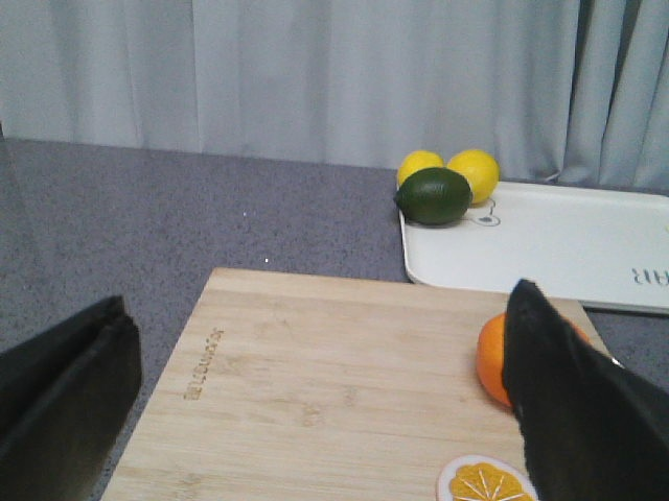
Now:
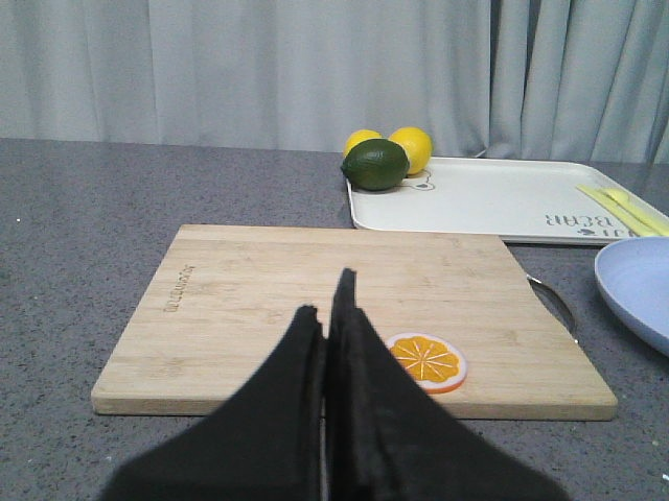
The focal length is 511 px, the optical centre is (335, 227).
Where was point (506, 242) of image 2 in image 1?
[587, 309]
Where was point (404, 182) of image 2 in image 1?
[464, 214]
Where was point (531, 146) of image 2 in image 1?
[612, 172]
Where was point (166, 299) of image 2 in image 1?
[188, 379]
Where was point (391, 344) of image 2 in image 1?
[452, 475]
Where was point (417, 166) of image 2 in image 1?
[481, 196]
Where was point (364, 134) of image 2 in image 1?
[422, 157]
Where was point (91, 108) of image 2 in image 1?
[130, 111]
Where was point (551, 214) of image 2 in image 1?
[639, 267]
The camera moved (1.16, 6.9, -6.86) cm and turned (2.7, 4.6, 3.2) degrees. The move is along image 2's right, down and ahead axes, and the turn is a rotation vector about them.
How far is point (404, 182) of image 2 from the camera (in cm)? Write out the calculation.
Same point in image 1: (464, 214)
Lens distortion: small
With the camera's turn undone = (464, 214) rotated by (-2.7, -4.6, -3.2) degrees = (421, 232)
Shift in y = 232 - 182 = 50 px
Pixels from centre = 232 - 227 = 5 px
Depth = (focal length * move down - pixels from centre * move ahead) / shift = (511 * 6.9 - 5 * (-6.86)) / 50 = (3525.9 - (-34.3)) / 50 = 3560.2 / 50 = 71.2 cm
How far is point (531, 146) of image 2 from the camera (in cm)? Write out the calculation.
Same point in image 1: (612, 172)
Lens distortion: small
With the camera's turn undone = (612, 172) rotated by (-2.7, -4.6, -3.2) degrees = (557, 184)
Shift in y = 184 - 146 = 38 px
Pixels from centre = 184 - 227 = -43 px
Depth = (focal length * move down - pixels from centre * move ahead) / shift = (511 * 6.9 - (-43) * (-6.86)) / 38 = (3525.9 - 294.98) / 38 = 3230.92 / 38 = 85.0 cm
